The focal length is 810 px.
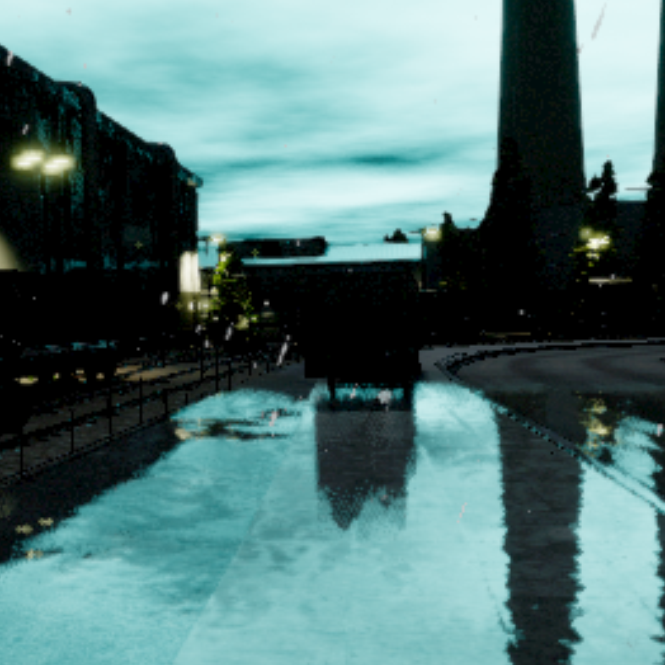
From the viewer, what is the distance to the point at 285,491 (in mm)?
11566

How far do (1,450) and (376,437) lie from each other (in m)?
7.29

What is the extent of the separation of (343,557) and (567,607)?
94.1 inches

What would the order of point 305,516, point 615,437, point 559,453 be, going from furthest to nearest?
point 615,437
point 559,453
point 305,516

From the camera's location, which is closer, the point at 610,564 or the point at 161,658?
the point at 161,658

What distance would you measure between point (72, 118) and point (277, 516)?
44330 mm

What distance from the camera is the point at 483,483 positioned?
11.9 meters

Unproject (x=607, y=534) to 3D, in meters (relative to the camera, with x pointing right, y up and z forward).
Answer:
(3.04, -2.28, 9.09)

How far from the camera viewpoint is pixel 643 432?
1828cm

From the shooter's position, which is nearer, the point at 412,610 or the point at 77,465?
the point at 412,610

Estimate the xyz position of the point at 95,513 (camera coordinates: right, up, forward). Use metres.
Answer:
(-3.37, -2.61, 11.28)

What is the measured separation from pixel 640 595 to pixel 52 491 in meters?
8.94

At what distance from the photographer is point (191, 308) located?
75.5 metres

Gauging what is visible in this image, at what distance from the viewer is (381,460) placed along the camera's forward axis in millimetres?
13872

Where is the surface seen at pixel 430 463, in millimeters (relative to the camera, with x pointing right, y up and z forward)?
(1607, -2233, 13559)

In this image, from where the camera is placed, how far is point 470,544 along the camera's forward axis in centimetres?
875

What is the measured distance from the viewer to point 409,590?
7.32m

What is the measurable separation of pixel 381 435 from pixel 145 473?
5047mm

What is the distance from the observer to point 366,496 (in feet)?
36.6

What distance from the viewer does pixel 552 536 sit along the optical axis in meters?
9.01

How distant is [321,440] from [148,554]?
6786mm

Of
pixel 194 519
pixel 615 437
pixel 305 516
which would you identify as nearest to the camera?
pixel 305 516
